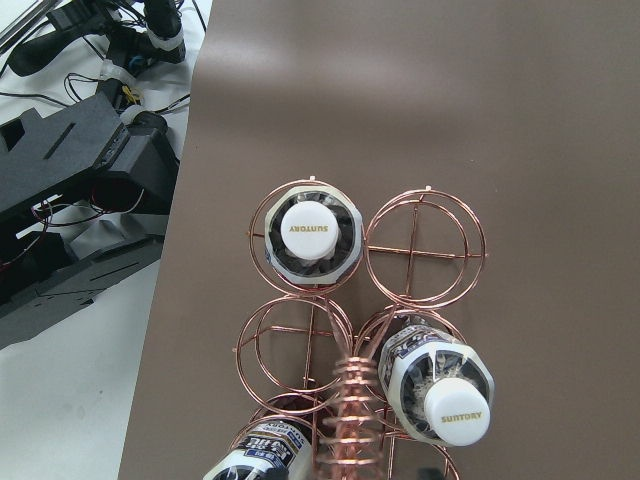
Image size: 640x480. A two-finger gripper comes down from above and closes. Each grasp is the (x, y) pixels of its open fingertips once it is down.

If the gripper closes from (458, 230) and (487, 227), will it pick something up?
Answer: Yes

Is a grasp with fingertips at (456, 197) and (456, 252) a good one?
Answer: No

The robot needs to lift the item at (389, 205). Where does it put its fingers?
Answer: [[417, 178], [419, 216]]

